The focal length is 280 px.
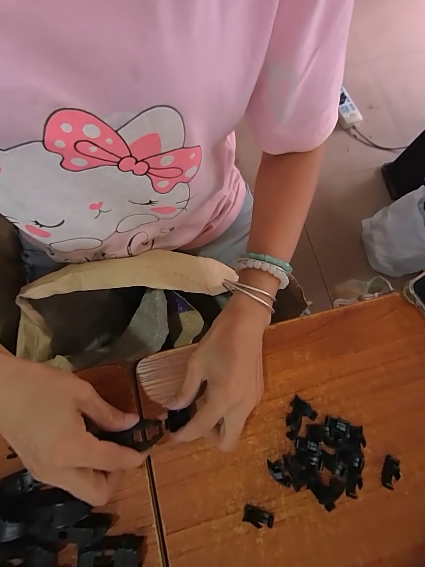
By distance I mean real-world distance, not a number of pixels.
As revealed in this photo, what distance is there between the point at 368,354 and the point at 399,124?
1365 mm

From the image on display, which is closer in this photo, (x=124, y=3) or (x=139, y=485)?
(x=124, y=3)

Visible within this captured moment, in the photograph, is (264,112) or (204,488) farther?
(204,488)

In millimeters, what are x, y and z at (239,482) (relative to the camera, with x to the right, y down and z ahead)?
(25, 188, 260)

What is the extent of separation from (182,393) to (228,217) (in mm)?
281

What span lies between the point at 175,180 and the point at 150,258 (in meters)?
0.129

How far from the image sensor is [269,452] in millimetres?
268

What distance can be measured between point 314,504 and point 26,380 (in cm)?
27.0

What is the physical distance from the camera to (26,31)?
0.380 ft

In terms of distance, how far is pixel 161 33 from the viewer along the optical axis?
126 millimetres

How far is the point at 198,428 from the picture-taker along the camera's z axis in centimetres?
23.1

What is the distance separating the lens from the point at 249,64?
0.585 feet

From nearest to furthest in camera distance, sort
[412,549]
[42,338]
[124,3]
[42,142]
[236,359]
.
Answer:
[124,3] → [42,142] → [236,359] → [412,549] → [42,338]

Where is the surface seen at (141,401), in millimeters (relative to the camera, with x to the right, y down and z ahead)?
(-71, 117, 275)

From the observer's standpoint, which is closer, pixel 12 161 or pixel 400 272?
pixel 12 161

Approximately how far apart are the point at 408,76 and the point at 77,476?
1.805 m

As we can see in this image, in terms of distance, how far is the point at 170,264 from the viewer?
0.326 metres

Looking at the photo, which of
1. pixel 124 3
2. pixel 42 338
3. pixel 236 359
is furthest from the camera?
pixel 42 338

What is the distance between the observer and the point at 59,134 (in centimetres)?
15.6

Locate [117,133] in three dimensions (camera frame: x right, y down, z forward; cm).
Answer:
(-5.6, -8.8, 16.3)

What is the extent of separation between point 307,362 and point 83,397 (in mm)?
213

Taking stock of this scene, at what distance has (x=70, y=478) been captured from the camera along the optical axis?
0.187m

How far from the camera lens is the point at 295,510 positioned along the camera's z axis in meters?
0.255
